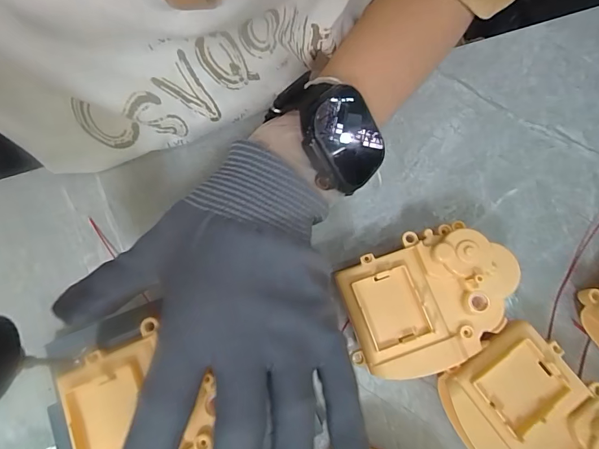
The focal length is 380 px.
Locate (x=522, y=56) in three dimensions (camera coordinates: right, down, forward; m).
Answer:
(0.170, -0.128, 0.291)

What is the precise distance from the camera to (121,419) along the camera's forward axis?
0.585 feet

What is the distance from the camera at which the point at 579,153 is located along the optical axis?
270 millimetres

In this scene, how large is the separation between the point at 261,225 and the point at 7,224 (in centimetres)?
20.6

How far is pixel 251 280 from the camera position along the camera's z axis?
0.158 metres

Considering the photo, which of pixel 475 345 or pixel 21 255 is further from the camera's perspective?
pixel 21 255

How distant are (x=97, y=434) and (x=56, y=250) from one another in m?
0.134

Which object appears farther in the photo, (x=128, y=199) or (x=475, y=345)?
(x=128, y=199)

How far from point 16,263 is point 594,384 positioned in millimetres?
359

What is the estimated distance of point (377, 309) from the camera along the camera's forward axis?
0.703 feet

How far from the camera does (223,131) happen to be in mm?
276

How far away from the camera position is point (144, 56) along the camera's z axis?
8.84 inches

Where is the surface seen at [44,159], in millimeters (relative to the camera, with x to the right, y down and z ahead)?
(-160, -41, 241)

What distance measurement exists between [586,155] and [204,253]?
0.273m

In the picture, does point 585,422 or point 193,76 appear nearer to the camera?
point 585,422

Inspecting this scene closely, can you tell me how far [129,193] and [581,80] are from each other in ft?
1.117

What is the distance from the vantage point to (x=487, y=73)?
28.9 centimetres

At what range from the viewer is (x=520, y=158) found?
0.271 m

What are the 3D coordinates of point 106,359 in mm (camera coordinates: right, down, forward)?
(-93, 65, 185)

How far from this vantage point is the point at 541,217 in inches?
10.26

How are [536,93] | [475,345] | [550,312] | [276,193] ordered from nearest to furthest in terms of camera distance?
[276,193]
[475,345]
[550,312]
[536,93]

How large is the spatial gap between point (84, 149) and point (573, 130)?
1.098 ft

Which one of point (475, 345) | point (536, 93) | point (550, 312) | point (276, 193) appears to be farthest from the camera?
point (536, 93)
